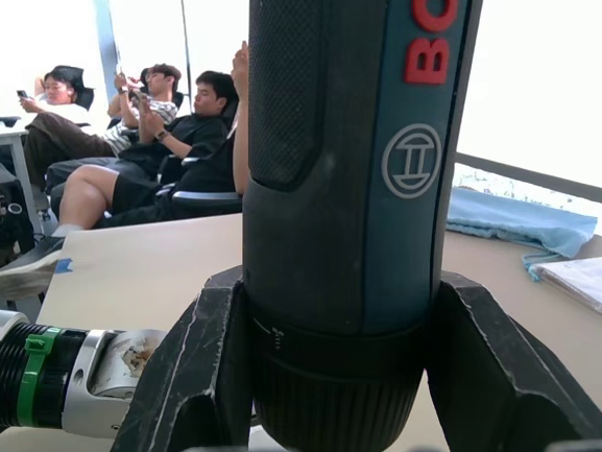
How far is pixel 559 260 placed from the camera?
1.961ft

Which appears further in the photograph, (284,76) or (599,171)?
(599,171)

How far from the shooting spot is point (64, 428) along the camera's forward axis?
24.5 cm

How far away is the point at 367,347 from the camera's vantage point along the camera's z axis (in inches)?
2.83

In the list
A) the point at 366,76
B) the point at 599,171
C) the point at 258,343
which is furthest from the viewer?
the point at 599,171

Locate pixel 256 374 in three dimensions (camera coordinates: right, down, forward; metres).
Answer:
(-0.009, 0.030, 0.084)

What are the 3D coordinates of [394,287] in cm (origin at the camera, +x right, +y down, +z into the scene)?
(1.6, 1.0, 6.9)

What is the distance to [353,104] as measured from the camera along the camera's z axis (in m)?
0.060

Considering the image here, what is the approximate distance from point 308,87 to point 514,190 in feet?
3.467

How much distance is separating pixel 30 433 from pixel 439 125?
34.9 centimetres

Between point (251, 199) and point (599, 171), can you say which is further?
point (599, 171)

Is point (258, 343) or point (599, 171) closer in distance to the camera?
point (258, 343)

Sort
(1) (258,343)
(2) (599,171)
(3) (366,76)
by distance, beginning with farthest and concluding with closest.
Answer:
(2) (599,171), (1) (258,343), (3) (366,76)

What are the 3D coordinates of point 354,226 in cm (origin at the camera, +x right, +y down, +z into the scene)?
(0.8, 0.0, 6.5)

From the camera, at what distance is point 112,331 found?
10.68 inches

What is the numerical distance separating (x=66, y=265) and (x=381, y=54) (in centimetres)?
57.8

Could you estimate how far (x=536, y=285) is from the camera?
1.742 feet

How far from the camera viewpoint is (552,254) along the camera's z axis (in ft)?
2.050

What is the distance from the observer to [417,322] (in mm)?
75

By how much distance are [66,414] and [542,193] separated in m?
0.984

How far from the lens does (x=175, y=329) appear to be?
0.069 metres

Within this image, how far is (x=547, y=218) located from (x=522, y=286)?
25.1cm
